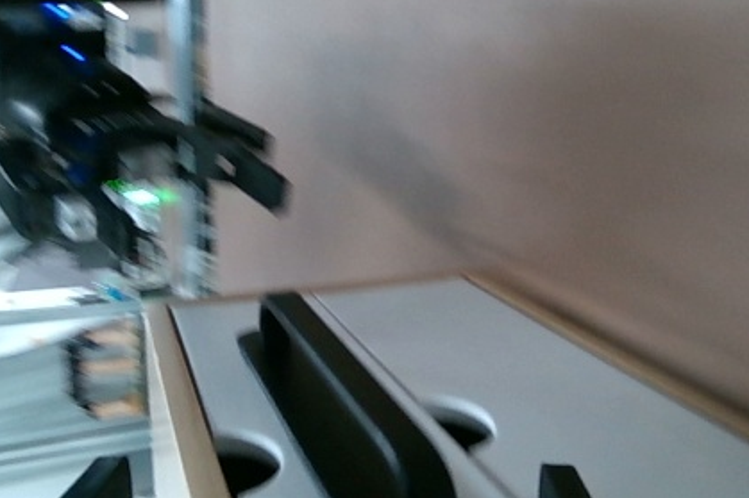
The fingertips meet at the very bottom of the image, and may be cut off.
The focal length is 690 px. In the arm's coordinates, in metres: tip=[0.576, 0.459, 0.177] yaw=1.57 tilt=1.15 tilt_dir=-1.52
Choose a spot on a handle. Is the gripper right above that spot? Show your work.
Handle: pixel (365, 464)
Going straight down, the gripper lands at: (394, 464)
Error right in the picture ~ -0.019 m
Error up in the picture ~ -0.010 m
Picture right, in the arm's axes = (cos(yaw), sin(yaw)) = (cos(1.57), sin(1.57)) = (0.001, 1.000)
Picture up, in the arm's axes = (-sin(yaw), cos(yaw)) = (-1.000, 0.001)
Move = error right * picture right + error up * picture up = -0.019 * (0.001, 1.000) + (-0.010) * (-1.000, 0.001) = (0.010, -0.019) m
New position = tip + move = (0.576, 0.459) + (0.010, -0.019) = (0.586, 0.440) m
Distance to move = sqrt(0.010**2 + (-0.019)**2) = 0.021 m
Lined up (within 0.02 m)? 0.021 >= 0.02, so no
